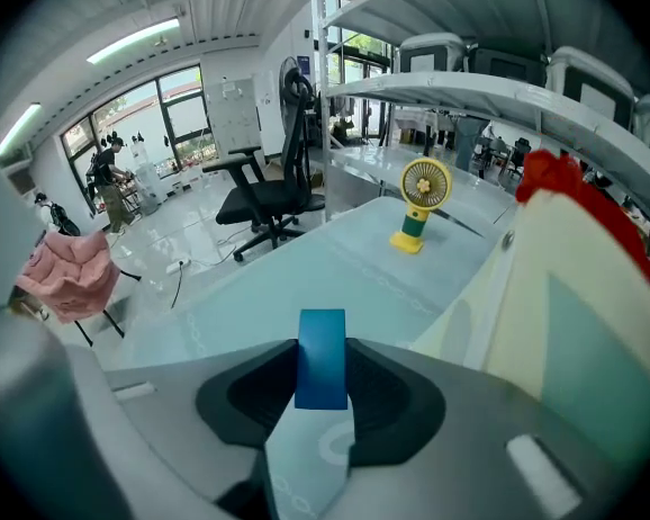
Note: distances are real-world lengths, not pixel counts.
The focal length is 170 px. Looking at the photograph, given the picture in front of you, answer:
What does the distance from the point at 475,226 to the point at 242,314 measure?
0.629 metres

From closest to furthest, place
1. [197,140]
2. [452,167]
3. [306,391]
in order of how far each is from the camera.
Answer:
[306,391]
[452,167]
[197,140]

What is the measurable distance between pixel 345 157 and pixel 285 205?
16.99 inches

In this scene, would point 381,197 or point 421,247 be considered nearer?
point 421,247

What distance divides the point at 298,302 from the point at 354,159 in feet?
2.734

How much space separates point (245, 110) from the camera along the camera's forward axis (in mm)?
2310

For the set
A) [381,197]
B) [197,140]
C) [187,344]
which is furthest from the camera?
[197,140]

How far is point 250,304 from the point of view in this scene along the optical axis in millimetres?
212

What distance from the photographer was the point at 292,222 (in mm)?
1549

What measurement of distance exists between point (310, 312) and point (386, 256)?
20.2 cm

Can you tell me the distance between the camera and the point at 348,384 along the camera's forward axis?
9.4 centimetres

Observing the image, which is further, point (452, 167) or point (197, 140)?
point (197, 140)

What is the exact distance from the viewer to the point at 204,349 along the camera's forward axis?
16.4 centimetres

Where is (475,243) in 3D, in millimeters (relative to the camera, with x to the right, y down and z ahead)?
(320, -33, 289)

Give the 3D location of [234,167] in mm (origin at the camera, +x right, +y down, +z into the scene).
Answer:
(-403, -412, 638)

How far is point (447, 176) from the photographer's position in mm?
188

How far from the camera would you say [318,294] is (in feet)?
0.735

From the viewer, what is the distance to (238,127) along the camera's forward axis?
245.5 centimetres

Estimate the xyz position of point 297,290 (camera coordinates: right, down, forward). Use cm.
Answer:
(-3.8, 4.3, 22.8)

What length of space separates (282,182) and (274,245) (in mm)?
455

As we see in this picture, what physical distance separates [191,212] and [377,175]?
2.449 m

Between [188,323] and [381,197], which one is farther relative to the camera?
[381,197]

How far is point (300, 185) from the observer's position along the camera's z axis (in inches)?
38.15
